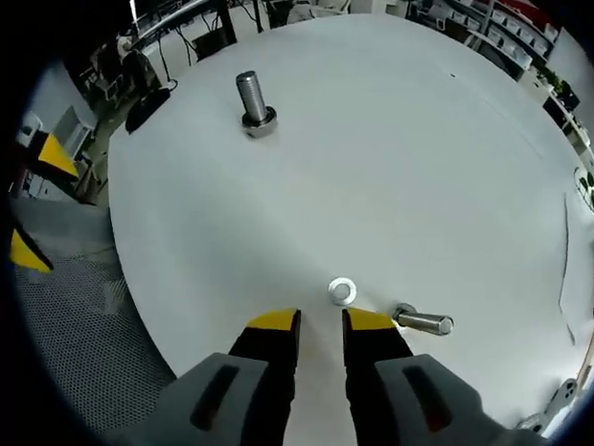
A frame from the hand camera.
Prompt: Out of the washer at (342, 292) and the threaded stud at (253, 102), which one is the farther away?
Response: The threaded stud.

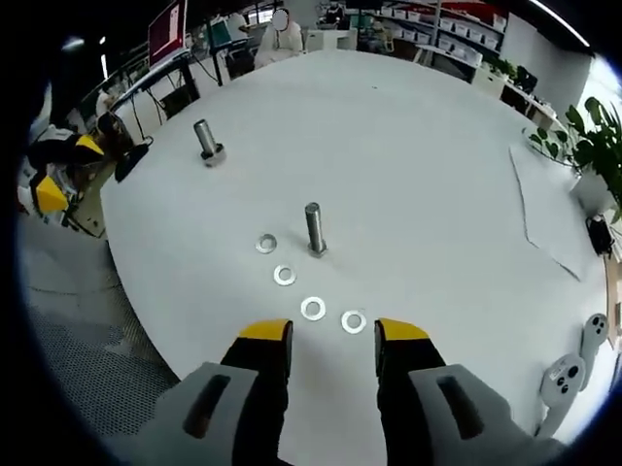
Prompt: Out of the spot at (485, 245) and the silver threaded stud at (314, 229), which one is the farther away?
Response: The spot at (485, 245).

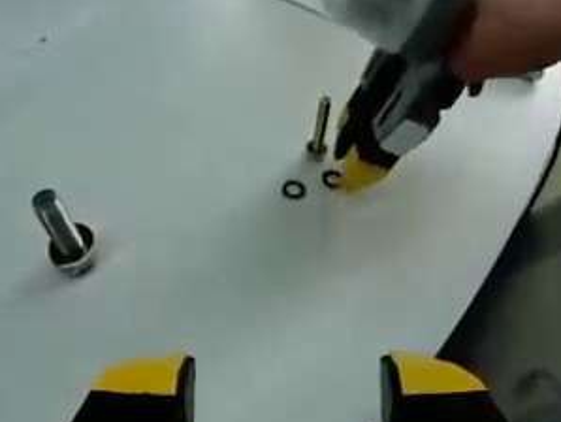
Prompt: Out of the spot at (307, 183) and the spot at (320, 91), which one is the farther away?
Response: The spot at (320, 91).

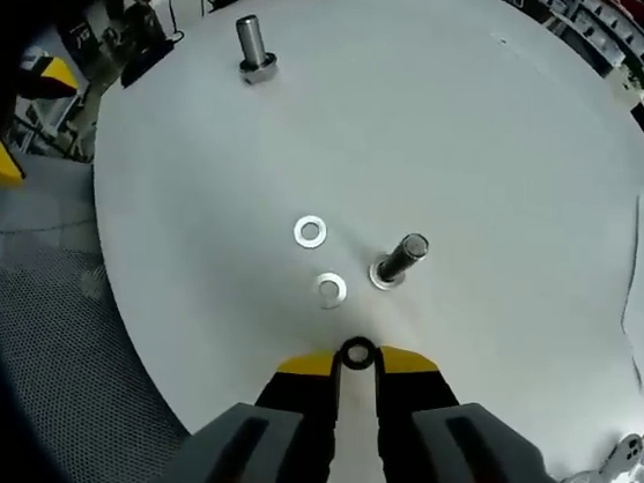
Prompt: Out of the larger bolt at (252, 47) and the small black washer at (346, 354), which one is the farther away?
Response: The larger bolt.

